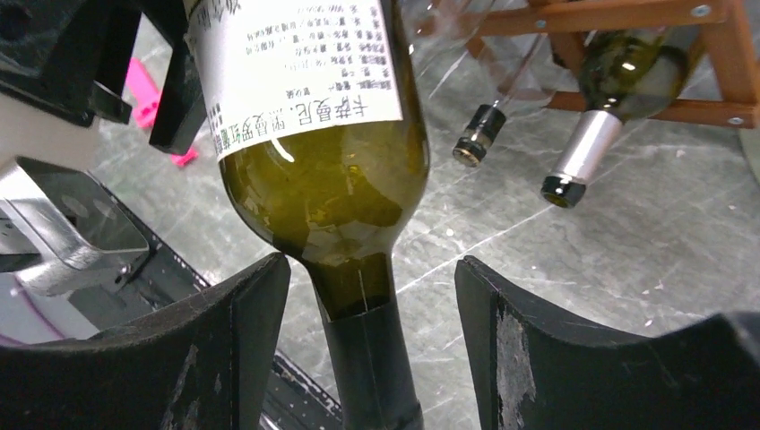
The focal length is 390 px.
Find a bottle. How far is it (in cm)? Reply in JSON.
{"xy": [305, 63], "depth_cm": 10.5}
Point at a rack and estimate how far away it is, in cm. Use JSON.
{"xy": [563, 18], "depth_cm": 28.1}
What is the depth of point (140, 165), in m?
0.48
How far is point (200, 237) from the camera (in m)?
0.46
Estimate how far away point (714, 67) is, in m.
0.26
